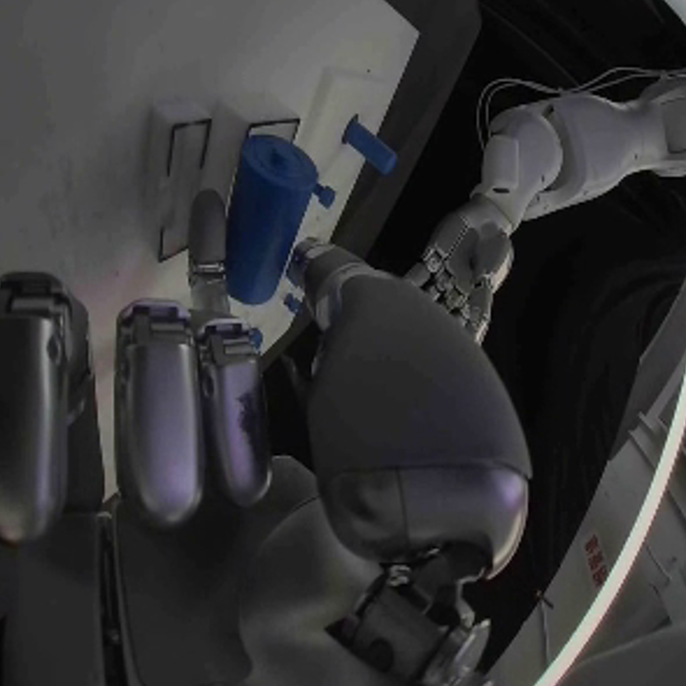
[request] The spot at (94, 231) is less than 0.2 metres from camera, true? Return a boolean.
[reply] True
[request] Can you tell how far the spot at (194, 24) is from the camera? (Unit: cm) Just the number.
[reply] 7
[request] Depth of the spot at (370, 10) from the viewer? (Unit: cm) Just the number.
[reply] 15
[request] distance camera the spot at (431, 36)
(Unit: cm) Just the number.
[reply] 27
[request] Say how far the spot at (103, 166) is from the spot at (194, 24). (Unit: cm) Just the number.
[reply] 5
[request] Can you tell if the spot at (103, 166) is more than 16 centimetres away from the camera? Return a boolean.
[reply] False
